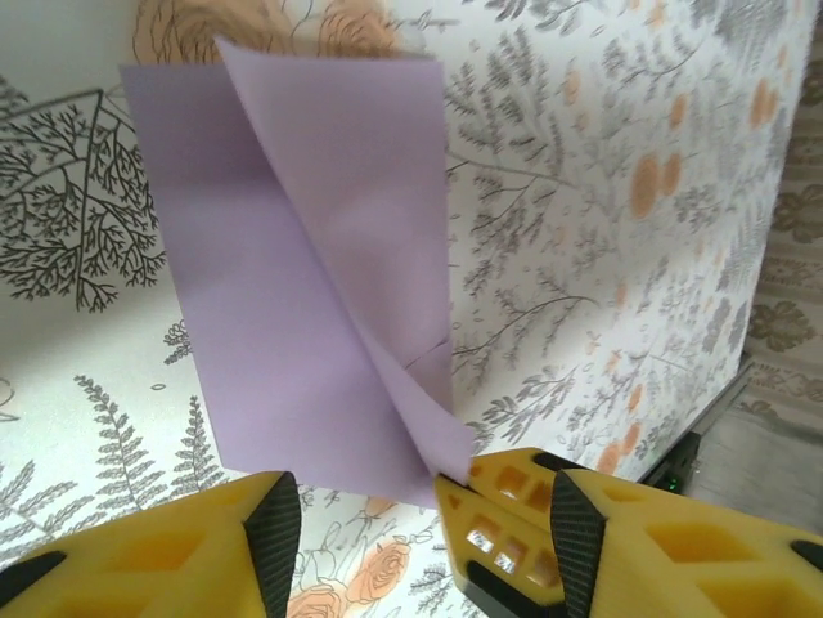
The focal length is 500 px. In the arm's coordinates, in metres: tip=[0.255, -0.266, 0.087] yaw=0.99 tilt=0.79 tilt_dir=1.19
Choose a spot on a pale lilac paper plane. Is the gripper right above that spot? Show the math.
Pale lilac paper plane: at (318, 335)
Where the gripper would land: (241, 376)
Gap right in the picture ≈ 0.026 m
Gap up in the picture ≈ 0.005 m
Picture right, in the arm's axes = (cos(yaw), sin(yaw)) = (cos(0.99), sin(0.99)) = (0.549, 0.836)
Picture up, in the arm's axes = (-sin(yaw), cos(yaw)) = (-0.836, 0.549)
Move = gap right × picture right + gap up × picture up = 0.026 × (0.549, 0.836) + 0.005 × (-0.836, 0.549) = (0.010, 0.024) m
New position = tip + move = (0.255, -0.266) + (0.010, 0.024) = (0.265, -0.242) m
Length of the move = √(0.010² + 0.024²) = 0.026 m
Lined up (within 0.02 m)? 0.026 ≥ 0.02, so no
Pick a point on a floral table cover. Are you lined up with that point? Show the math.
Floral table cover: at (619, 128)
Where the gripper would land: (241, 376)
Gap right in the picture ≈ 0.219 m
Gap up in the picture ≈ 0.071 m
Picture right, in the arm's axes = (cos(yaw), sin(yaw)) = (cos(0.99), sin(0.99)) = (0.549, 0.836)
Picture up, in the arm's axes = (-sin(yaw), cos(yaw)) = (-0.836, 0.549)
Move = gap right × picture right + gap up × picture up = 0.219 × (0.549, 0.836) + 0.071 × (-0.836, 0.549) = (0.061, 0.222) m
New position = tip + move = (0.255, -0.266) + (0.061, 0.222) = (0.316, -0.044) m
Length of the move = √(0.061² + 0.222²) = 0.230 m
Lined up (within 0.02 m)? 0.230 ≥ 0.02, so no
